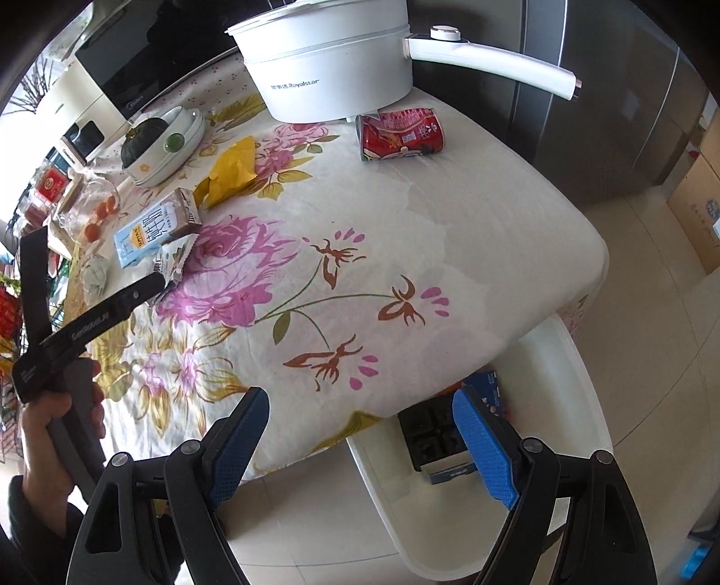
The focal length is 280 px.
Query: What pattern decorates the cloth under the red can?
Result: Pink and brown flowers
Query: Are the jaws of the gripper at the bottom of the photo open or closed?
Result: The gripper's jaws are open.
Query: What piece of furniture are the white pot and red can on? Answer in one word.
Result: Table
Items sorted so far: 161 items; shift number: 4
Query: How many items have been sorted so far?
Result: So far, 161 items have been sorted.
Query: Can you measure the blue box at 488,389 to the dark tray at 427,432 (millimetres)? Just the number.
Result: 117
